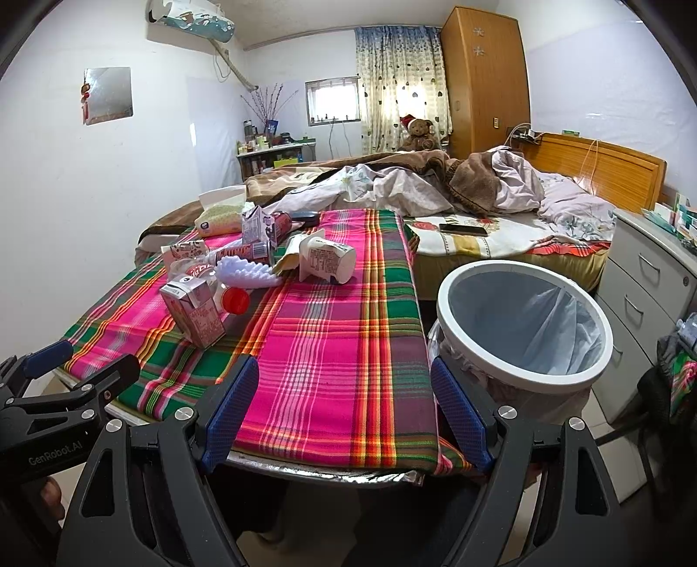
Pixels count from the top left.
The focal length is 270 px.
the depth at the phone at pixel (462, 229)? If it isn't there, say absent.
=> 78.1 cm
Work out how far the carton at pixel (194, 315) is from the camera's viewpoint. If it isn't there, say absent.
=> 23.5 cm
Locate the bed and estimate the distance from the camera (cm). If it isn't there, say absent.
=> (479, 196), 90.0 cm
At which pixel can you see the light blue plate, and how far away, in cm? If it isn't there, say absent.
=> absent
